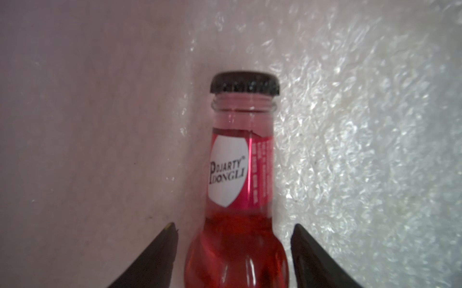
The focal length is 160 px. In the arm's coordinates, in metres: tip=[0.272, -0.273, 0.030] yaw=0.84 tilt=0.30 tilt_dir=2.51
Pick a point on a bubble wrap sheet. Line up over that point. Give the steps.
Bubble wrap sheet: pixel (108, 68)
Where the gripper would land: (232, 216)
Offset right in the picture ~ -0.070 m
Offset up in the picture ~ 0.089 m
Picture right, in the arm's axes = (cos(yaw), sin(yaw)) = (cos(0.84), sin(0.84)) = (0.667, 0.745)
Picture up, in the arm's axes = (-sin(yaw), cos(yaw)) = (-0.745, 0.667)
Move = offset right * picture right + offset up * picture up = -0.070 * (0.667, 0.745) + 0.089 * (-0.745, 0.667) = (-0.113, 0.007) m
Goal = tip + move = (0.272, -0.273) + (-0.113, 0.007) = (0.159, -0.266) m
Length of the move = sqrt((-0.113)**2 + 0.007**2) = 0.113 m
Lined up before moving (within 0.02 m)? 0.113 >= 0.02, so no
